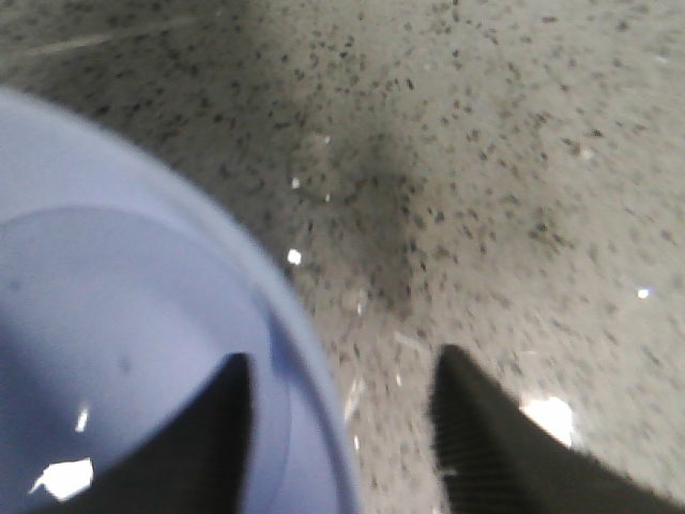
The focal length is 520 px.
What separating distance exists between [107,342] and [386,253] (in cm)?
8.1

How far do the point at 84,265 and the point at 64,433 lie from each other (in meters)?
0.048

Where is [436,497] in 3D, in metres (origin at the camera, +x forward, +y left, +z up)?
(0.154, -0.026, -0.073)

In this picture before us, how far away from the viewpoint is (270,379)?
14.4cm

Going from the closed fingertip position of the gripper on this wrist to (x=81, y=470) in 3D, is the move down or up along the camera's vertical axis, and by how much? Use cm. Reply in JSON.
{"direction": "down", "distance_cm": 3.1}

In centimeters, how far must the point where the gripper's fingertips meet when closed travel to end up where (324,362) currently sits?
3.5

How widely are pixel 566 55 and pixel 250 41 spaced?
87mm

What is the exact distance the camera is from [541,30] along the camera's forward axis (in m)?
0.144

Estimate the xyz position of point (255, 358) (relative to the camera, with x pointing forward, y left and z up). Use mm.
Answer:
(142, 25, -30)

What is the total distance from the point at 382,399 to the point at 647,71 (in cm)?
11.6

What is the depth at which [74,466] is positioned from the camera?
0.148m

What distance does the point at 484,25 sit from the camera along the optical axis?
144 mm

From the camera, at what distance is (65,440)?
0.147 metres

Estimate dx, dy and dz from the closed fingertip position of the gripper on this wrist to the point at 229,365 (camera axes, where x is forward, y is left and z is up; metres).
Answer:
(-0.008, 0.025, 0.007)

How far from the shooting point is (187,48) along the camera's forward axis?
0.488ft

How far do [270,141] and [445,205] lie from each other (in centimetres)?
5.3

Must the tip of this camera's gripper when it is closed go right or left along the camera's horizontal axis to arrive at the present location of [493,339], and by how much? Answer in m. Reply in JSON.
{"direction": "right", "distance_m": 0.041}

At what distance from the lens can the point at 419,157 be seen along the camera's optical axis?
0.483ft

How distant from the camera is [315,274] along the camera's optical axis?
0.495 feet

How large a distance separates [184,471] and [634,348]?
0.125 meters

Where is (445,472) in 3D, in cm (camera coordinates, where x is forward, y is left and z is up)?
(14.8, -2.8, -6.4)

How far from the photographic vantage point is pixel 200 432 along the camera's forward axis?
0.090m
